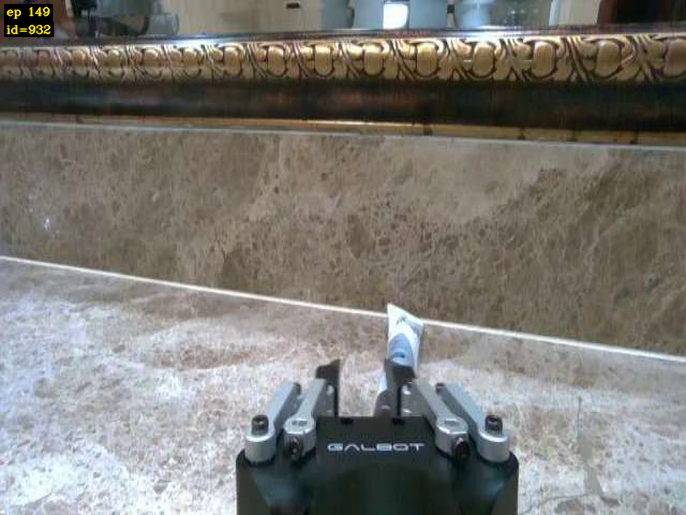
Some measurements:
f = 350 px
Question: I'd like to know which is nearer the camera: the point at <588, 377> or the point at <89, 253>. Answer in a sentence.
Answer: The point at <588, 377> is closer.

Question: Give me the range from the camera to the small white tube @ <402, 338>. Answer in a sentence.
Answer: That's 10.5 in.

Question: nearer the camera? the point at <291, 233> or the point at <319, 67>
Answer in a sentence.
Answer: The point at <319, 67> is nearer the lens.

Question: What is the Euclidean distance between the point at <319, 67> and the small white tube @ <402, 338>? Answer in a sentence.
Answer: My estimate is 6.7 in.

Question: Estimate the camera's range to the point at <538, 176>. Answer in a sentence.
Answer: I'd say 10.5 in.

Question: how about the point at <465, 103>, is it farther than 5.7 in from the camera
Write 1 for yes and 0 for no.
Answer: 1

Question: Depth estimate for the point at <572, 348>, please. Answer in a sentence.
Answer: I'd estimate 11.3 in.

